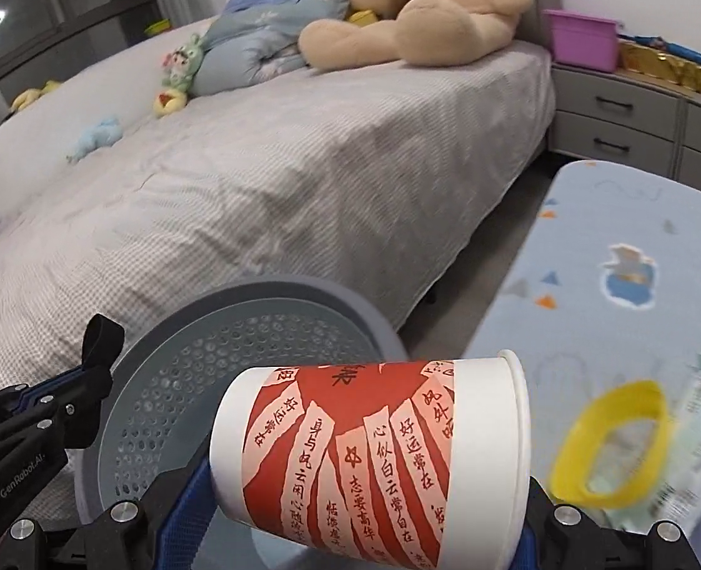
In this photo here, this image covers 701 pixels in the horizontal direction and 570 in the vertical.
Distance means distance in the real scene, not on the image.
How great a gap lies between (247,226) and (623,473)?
426 millimetres

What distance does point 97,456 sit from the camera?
0.23 metres

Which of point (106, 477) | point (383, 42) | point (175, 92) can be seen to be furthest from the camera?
point (175, 92)

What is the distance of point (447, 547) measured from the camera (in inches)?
2.74

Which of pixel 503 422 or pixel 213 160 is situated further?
pixel 213 160

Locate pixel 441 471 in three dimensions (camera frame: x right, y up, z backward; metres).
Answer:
(0.020, -0.039, -0.073)

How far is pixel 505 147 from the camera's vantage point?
86.2cm

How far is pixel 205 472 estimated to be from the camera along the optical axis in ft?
0.29

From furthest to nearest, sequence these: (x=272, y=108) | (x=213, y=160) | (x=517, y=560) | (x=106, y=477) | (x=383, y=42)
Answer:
(x=383, y=42)
(x=272, y=108)
(x=213, y=160)
(x=106, y=477)
(x=517, y=560)

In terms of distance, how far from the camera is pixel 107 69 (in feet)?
4.33

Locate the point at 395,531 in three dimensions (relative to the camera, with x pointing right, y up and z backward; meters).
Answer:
(0.011, -0.055, -0.073)

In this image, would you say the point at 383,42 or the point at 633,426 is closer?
the point at 633,426

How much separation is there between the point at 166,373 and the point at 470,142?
0.70m

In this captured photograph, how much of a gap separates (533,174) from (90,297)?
56.28 inches

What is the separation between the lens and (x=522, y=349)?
244 mm

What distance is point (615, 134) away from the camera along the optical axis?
98.0 cm

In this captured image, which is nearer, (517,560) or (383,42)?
(517,560)

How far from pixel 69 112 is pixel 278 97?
47.41 inches

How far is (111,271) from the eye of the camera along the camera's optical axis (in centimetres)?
35.4

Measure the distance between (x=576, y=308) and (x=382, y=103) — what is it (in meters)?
0.47

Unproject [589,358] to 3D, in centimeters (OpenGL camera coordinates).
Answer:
(16.5, -4.5, -22.4)

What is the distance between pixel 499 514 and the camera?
6.7cm

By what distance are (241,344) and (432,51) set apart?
0.76 metres
